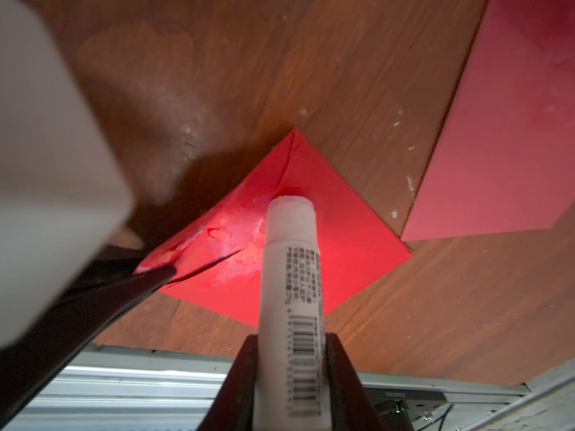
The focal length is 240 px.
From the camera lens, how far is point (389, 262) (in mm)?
153

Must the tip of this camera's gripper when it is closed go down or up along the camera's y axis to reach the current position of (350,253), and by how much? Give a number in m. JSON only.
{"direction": "up", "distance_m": 0.029}

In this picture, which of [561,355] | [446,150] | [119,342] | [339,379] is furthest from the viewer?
[561,355]

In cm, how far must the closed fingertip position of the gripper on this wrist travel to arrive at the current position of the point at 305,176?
6.8

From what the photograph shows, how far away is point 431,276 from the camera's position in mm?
169

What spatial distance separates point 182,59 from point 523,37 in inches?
5.02

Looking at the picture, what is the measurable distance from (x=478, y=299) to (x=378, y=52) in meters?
0.208

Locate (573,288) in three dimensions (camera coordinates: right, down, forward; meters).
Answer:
(0.264, 0.063, 0.214)

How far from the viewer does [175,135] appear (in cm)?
9.4

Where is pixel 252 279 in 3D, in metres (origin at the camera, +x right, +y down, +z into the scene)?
(-0.020, 0.035, 0.143)

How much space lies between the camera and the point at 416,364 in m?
0.255

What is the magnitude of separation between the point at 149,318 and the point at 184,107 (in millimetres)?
124

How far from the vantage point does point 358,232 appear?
134mm

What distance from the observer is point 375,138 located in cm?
10.5

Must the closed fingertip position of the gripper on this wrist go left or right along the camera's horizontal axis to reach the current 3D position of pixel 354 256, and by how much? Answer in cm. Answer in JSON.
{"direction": "right", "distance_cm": 3.6}

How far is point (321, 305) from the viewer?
8.4 centimetres

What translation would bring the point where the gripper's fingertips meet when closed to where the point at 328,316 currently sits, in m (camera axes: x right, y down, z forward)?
(0.026, 0.020, 0.083)

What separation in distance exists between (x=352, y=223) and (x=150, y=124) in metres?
0.100

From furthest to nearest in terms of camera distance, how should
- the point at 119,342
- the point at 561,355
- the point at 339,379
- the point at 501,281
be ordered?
the point at 561,355 > the point at 501,281 > the point at 119,342 > the point at 339,379

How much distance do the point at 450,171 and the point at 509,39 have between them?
52 millimetres

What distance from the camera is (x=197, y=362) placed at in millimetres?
198

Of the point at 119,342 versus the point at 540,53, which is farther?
the point at 119,342

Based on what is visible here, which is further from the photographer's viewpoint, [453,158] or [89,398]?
[89,398]

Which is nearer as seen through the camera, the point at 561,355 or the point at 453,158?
the point at 453,158

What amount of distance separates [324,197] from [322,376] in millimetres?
70

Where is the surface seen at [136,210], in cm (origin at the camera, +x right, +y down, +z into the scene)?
(-6.6, -0.2, 10.9)

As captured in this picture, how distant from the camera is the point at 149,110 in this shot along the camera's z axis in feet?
0.287
